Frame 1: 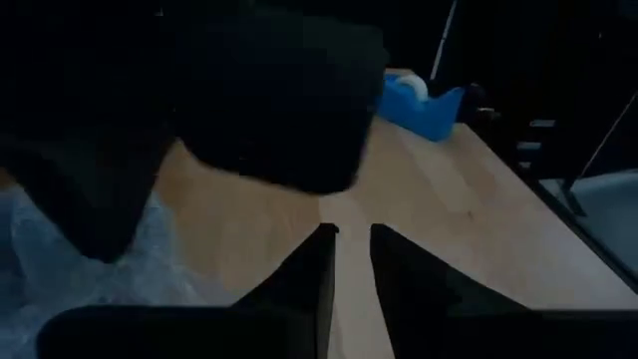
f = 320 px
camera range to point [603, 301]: 0.250 metres
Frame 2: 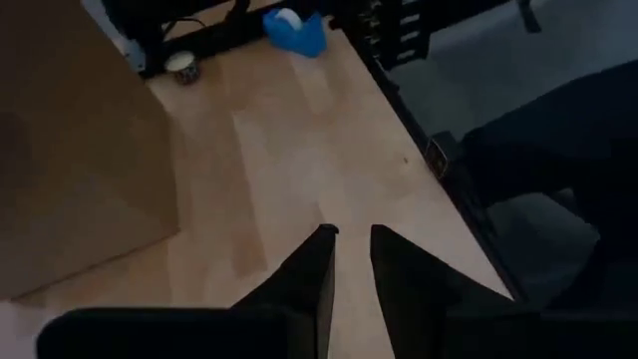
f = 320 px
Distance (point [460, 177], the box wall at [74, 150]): 0.424 metres
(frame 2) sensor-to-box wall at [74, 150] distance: 0.316 metres
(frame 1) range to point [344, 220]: 0.301 metres
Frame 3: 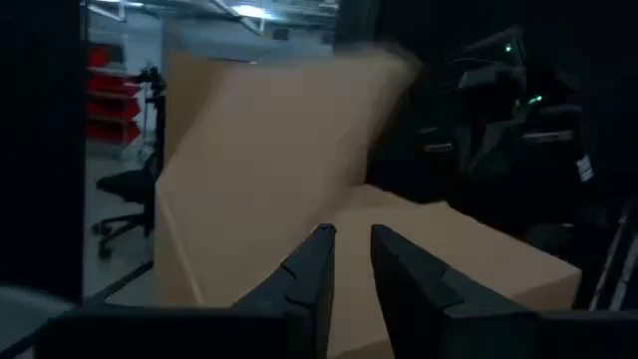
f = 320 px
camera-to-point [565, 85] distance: 0.372 metres
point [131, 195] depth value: 2.002 metres
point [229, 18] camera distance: 3.756 metres
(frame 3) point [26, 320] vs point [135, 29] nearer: point [26, 320]
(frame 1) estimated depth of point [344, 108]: 0.060 metres
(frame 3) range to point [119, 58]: 3.432 metres
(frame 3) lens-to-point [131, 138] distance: 3.360 metres
